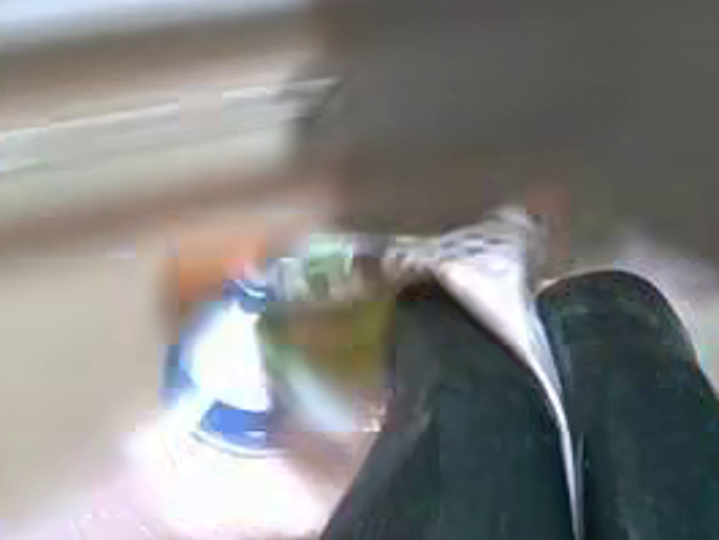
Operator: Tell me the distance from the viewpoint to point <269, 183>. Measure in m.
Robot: 0.576
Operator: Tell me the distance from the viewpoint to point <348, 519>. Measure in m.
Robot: 0.066
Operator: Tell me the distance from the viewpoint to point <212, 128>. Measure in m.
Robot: 0.551
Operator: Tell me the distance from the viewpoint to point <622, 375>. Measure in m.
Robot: 0.074
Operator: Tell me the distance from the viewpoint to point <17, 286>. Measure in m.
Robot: 0.547
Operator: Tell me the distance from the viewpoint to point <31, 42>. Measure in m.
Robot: 0.500
